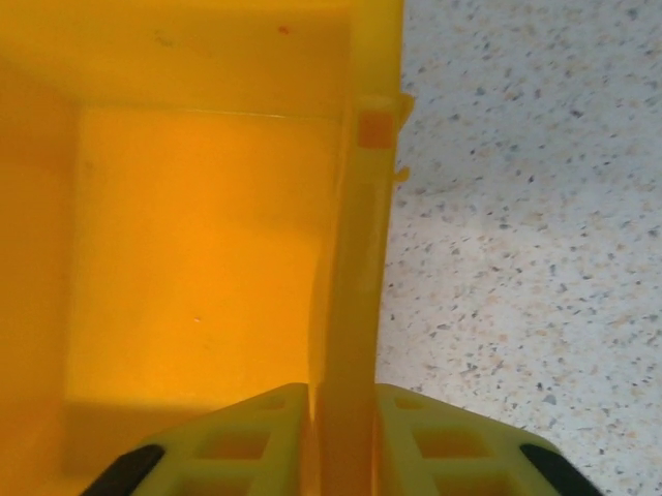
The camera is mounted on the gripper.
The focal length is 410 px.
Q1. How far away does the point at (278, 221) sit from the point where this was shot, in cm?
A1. Somewhere near 15.0 cm.

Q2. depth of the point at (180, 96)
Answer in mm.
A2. Roughly 137 mm.

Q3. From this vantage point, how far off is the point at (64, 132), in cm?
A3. Approximately 14.2 cm.

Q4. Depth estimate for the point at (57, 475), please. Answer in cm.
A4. About 15.2 cm from the camera.

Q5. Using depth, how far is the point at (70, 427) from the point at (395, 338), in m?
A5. They're about 0.129 m apart.

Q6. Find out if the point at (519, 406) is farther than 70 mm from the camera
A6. yes

